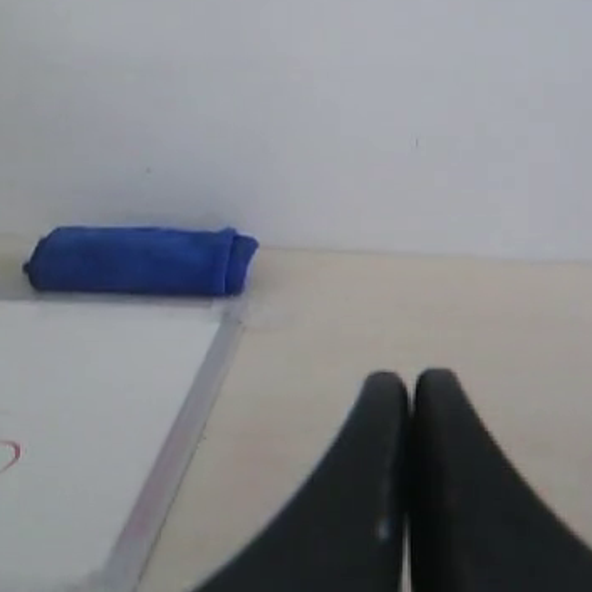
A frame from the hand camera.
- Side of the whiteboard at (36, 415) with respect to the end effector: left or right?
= left
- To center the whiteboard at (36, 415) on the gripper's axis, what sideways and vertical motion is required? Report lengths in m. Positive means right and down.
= [-0.216, 0.207]
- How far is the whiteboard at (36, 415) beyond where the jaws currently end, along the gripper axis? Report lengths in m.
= 0.309
